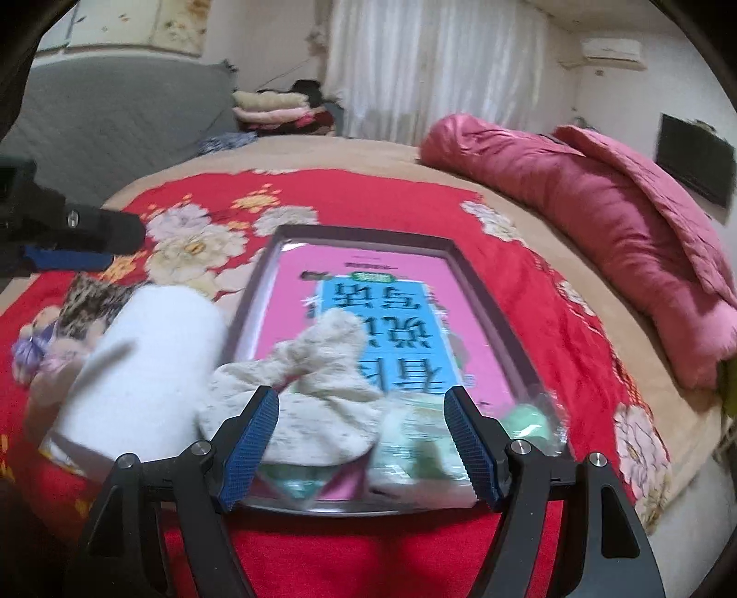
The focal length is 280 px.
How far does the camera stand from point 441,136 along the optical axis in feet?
2.947

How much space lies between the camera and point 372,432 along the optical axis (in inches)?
5.19

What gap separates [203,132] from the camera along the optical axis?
41.85 inches

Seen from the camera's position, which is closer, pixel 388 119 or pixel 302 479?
pixel 302 479

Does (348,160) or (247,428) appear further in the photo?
(348,160)

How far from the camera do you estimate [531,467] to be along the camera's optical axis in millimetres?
61

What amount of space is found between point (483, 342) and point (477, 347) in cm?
1.3

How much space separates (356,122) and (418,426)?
2.859 meters

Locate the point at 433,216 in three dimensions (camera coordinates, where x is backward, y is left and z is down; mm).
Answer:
(-500, -131, -185)

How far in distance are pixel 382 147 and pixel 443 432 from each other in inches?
56.28

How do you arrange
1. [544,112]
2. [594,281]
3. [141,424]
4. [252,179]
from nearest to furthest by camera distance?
[141,424], [594,281], [252,179], [544,112]

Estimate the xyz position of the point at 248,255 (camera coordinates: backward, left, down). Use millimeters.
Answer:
(-330, 143, -75)

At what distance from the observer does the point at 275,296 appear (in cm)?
26.5

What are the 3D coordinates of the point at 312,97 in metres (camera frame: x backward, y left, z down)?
(-1.892, 0.446, -1.878)

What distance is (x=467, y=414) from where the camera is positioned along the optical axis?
91mm

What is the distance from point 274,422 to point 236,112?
6.681 feet

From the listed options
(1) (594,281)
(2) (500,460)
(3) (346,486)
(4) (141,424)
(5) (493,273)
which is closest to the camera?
(2) (500,460)

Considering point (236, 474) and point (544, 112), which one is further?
point (544, 112)

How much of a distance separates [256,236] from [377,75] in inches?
103.99

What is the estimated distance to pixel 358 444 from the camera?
12.5cm

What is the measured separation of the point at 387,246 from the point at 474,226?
239mm

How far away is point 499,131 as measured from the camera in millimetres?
815

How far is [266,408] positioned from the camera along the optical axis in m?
0.101
